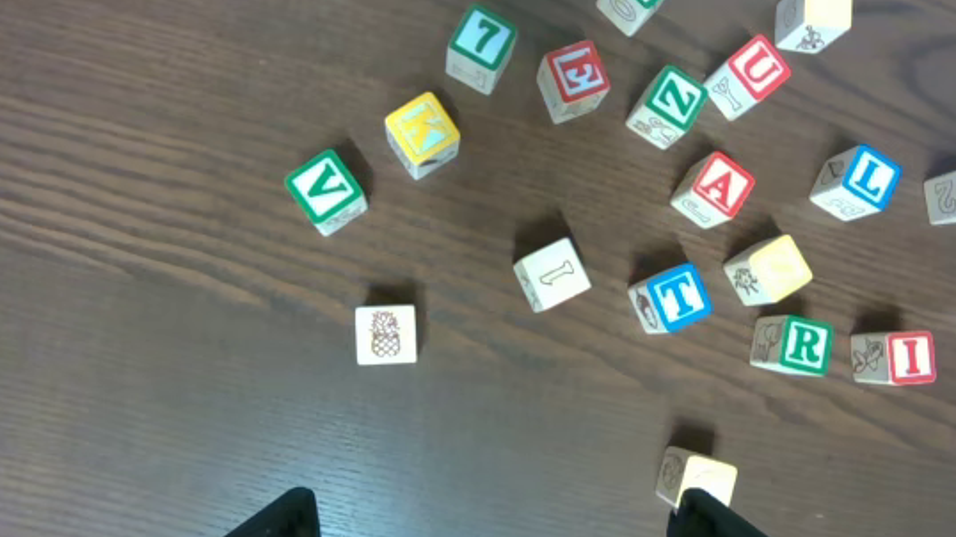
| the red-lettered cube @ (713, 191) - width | 3.5 centimeters |
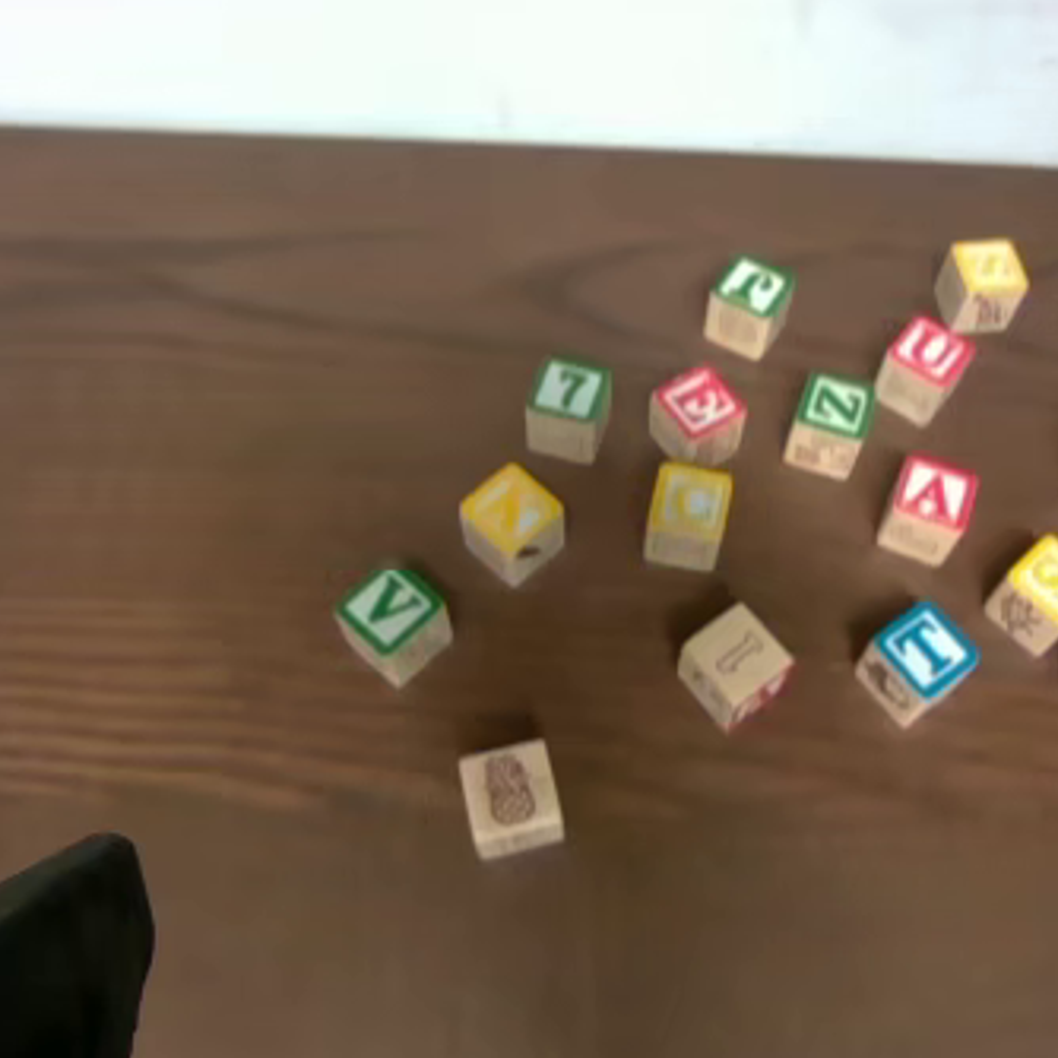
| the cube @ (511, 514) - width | 4.0 centimeters |
